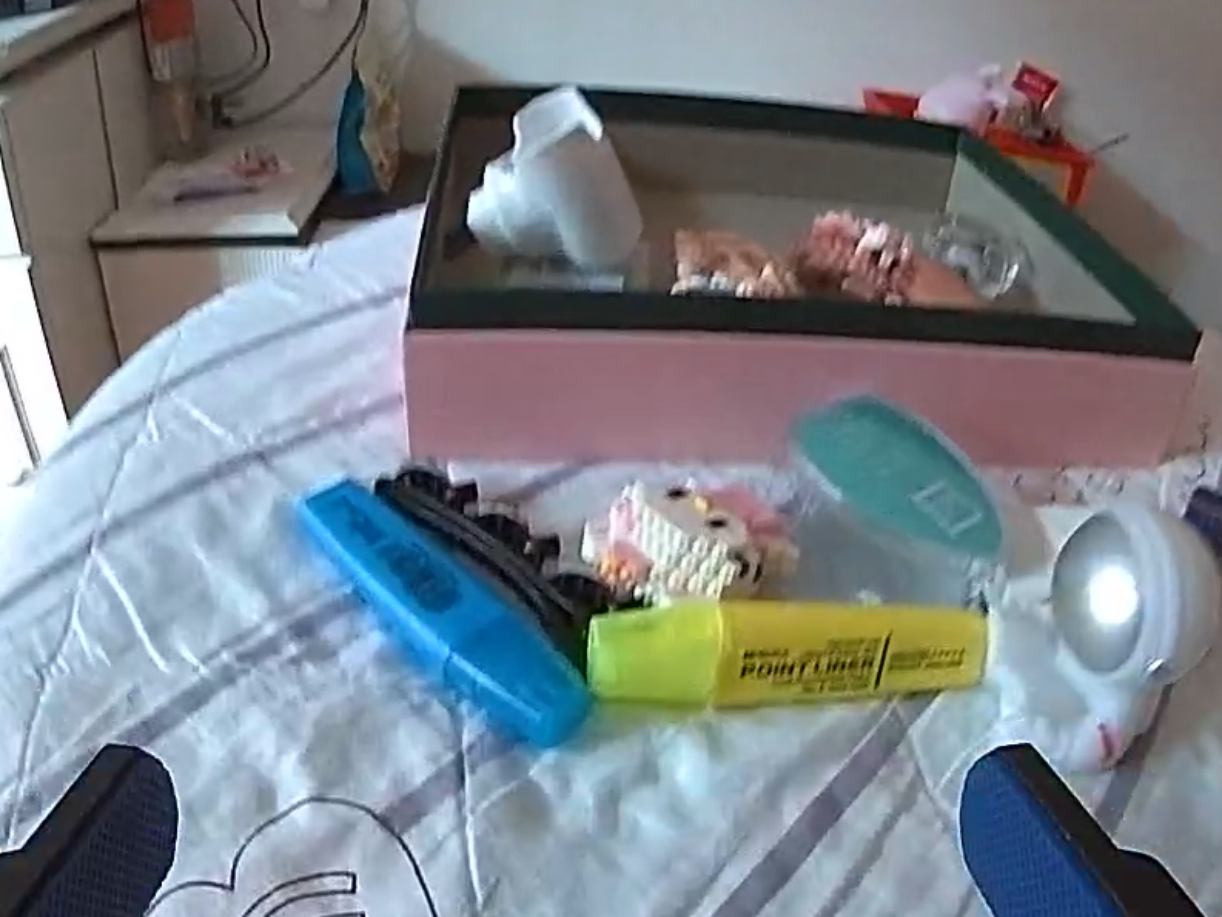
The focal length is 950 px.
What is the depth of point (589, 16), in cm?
128.2
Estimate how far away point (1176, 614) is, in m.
0.170
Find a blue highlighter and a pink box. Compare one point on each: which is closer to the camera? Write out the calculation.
Blue highlighter: at (490, 657), depth ≈ 21.1 cm
Pink box: at (517, 358), depth ≈ 27.2 cm
Comparison: 21.1 < 27.2
Closer to the camera: blue highlighter
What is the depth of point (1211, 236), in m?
1.453
